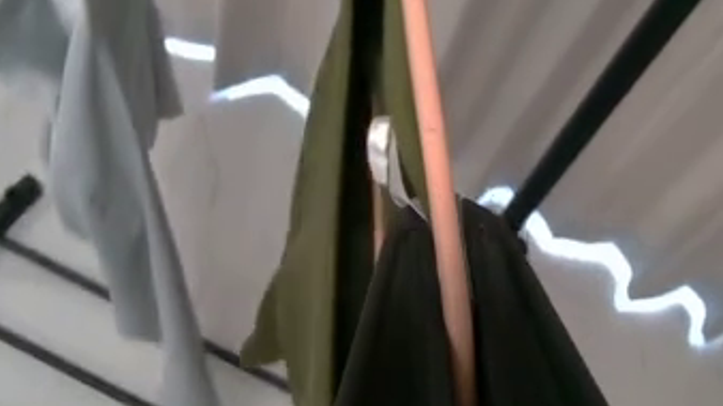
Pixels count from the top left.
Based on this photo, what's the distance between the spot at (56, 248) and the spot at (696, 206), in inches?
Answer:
~46.0 in
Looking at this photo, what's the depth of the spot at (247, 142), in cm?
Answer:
~150.7 cm
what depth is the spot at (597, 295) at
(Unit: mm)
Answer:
~1501 mm
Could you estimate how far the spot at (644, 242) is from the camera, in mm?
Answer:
~1367 mm
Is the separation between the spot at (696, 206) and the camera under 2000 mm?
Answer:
yes
